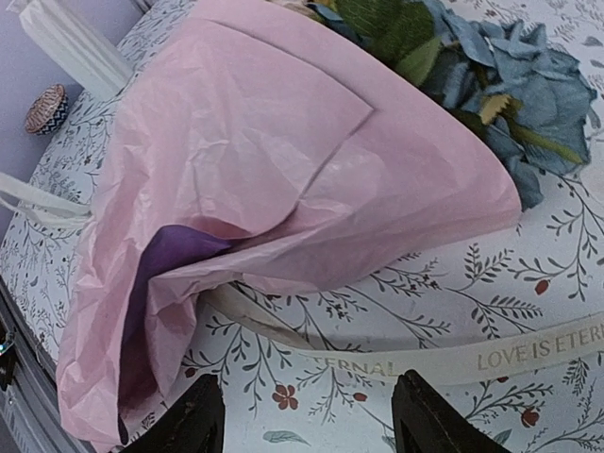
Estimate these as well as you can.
For my depth test, please say which of the spot at (x=494, y=58) and the spot at (x=347, y=394) is the farther object.
spot at (x=347, y=394)
What is the distance between the camera and the spot at (x=249, y=393) (centimeters)?
19
Quick one: depth of the spot at (x=566, y=329) (centimeters)?
14
Can you tell how far the spot at (x=412, y=415) is from the camera (centimeters)?
8
